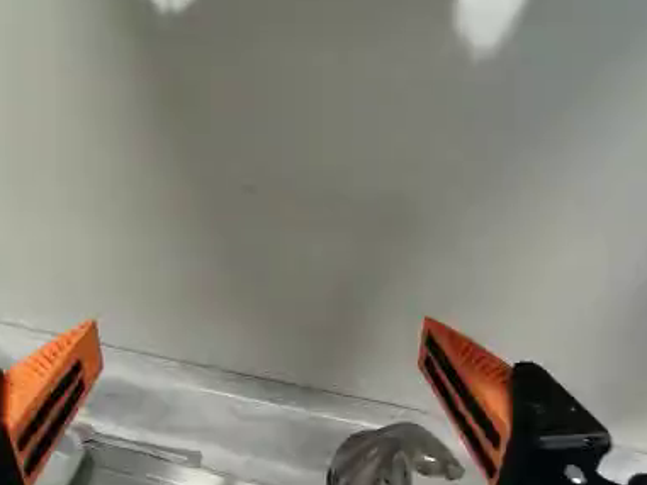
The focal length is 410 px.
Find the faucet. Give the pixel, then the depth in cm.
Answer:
(369, 484), 23.9 cm

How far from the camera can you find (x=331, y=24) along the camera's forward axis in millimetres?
203

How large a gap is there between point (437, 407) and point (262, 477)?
185 millimetres

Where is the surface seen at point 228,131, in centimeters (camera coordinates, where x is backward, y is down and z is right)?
(-24.0, -6.7, -5.8)

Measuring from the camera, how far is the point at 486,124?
0.752 ft

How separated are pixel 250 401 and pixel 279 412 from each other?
0.029 metres

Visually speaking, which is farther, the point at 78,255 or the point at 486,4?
the point at 78,255

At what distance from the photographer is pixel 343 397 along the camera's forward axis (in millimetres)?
386

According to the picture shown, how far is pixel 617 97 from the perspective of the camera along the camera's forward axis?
217 millimetres

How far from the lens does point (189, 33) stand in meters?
0.207

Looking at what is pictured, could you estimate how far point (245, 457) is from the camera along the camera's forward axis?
0.412 metres

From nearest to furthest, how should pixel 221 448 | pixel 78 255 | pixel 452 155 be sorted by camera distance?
pixel 452 155, pixel 78 255, pixel 221 448

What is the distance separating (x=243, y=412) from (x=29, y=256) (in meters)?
0.241

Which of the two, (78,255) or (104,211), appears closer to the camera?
(104,211)

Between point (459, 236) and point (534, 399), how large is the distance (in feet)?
0.508

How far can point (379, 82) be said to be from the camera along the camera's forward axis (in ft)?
0.716

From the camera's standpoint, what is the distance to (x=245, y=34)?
20.7cm

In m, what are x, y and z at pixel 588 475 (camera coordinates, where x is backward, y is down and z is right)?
(-0.121, 0.062, 0.070)
